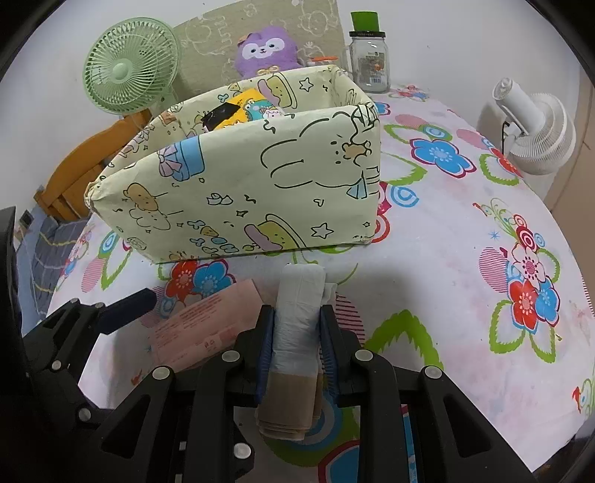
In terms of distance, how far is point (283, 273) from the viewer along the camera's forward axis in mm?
130

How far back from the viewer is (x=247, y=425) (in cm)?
10.0

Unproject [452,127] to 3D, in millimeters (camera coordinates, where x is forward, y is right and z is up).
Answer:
(242, 232, 188)

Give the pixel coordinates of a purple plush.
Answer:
(266, 52)

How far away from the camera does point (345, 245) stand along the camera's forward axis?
0.159 m

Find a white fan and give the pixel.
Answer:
[535,130]

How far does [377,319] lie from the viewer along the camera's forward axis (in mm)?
125

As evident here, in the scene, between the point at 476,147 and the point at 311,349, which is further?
the point at 476,147

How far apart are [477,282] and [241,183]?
16.2 centimetres

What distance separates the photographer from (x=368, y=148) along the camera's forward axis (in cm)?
9.3

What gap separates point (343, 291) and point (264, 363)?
0.246 ft

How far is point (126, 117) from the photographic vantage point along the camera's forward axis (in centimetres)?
43.1

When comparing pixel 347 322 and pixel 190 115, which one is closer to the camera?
pixel 347 322

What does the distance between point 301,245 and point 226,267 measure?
0.061 metres

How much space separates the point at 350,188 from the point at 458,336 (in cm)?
10.8

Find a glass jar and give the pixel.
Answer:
[368,63]

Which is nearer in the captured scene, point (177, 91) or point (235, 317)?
point (235, 317)

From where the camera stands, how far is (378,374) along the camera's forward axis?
0.217 feet

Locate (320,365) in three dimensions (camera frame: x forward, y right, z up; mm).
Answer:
(109, 13, -58)

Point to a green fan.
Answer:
(130,67)

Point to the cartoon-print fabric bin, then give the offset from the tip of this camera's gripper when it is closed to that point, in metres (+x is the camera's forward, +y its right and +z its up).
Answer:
(260, 185), offset (-0.019, -0.019, 0.071)

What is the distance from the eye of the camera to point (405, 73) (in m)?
0.405
